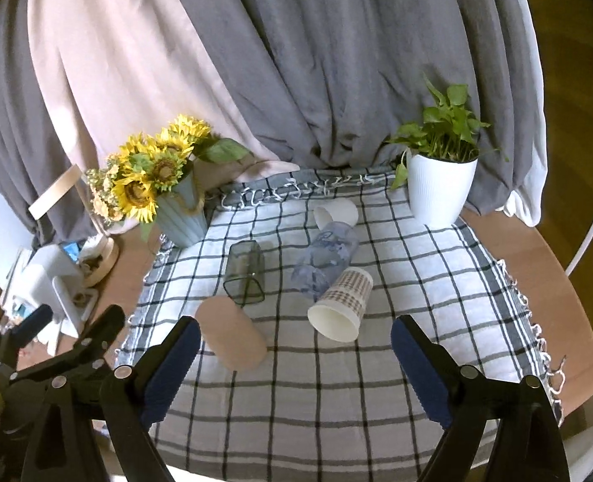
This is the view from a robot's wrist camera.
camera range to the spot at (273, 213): 59cm.
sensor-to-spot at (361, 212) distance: 53cm.
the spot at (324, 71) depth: 45cm.
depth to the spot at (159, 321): 41cm.
